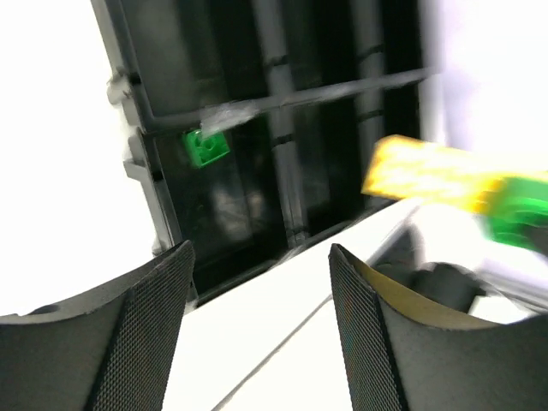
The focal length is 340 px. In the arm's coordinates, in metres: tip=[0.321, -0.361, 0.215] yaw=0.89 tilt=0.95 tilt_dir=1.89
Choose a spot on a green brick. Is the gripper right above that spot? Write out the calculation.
Green brick: at (206, 148)
Where the gripper would land: (165, 213)
Offset right in the image ≈ 0.060 m
Offset up in the image ≈ 0.051 m
Image right, in the arm's axes = (cos(yaw), sin(yaw)) = (cos(0.89), sin(0.89)) = (0.629, 0.777)
Image up, in the arm's axes = (-sin(yaw), cos(yaw)) = (-0.777, 0.629)
Move = offset right × image right + offset up × image up = 0.060 × (0.629, 0.777) + 0.051 × (-0.777, 0.629) = (-0.002, 0.079) m
Goal = tip + move = (0.321, -0.361) + (-0.002, 0.079) = (0.319, -0.282) m
Length of the move = √((-0.002)² + 0.079²) = 0.079 m
Lined up (within 0.02 m)? 0.079 ≥ 0.02, so no
